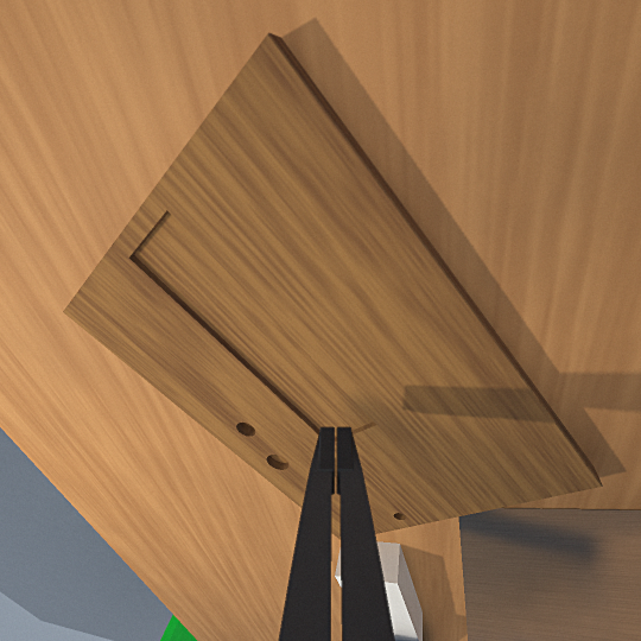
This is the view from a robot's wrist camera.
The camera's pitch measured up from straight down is 36 degrees.
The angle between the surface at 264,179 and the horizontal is 0 degrees.
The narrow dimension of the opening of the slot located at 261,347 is 3.2 centimeters.
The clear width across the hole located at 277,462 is 1.4 centimeters.
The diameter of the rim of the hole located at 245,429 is 1.1 centimeters.
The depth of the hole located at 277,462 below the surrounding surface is 0.5 centimeters.
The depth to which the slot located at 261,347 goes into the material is 0.3 centimeters.
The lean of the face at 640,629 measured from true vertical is 0 degrees.
